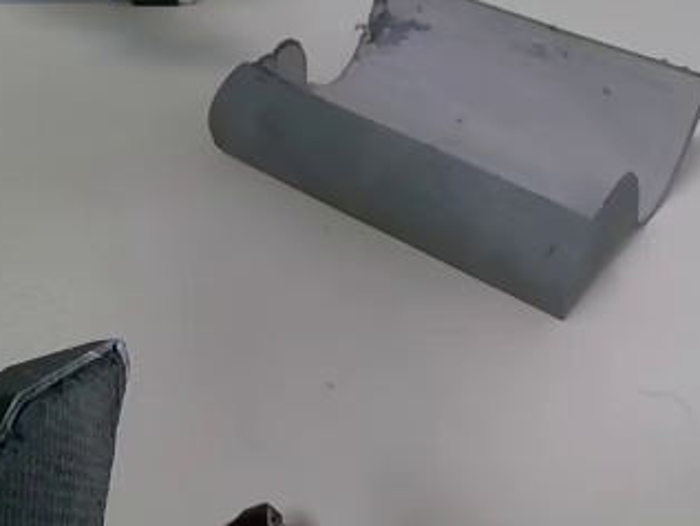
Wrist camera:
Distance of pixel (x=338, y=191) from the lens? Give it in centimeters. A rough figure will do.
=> 31 centimeters.
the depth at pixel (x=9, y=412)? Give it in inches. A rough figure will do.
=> 3 inches.
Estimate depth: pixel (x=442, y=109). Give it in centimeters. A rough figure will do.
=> 37 centimeters.
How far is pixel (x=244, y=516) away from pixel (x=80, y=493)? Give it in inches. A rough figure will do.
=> 5 inches.
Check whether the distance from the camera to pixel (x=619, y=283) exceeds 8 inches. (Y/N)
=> Y.
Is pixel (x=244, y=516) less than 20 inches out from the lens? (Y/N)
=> Y.
